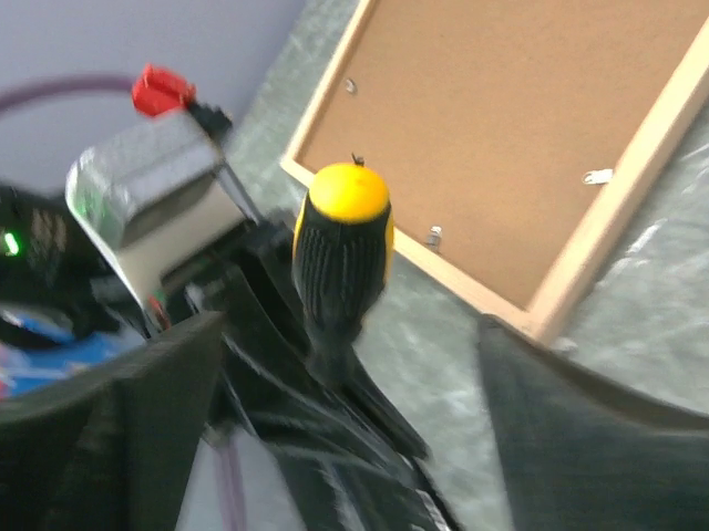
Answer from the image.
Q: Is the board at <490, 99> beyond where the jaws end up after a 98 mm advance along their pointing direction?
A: Yes
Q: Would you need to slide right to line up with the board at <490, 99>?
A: Yes
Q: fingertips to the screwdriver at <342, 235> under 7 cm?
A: Yes
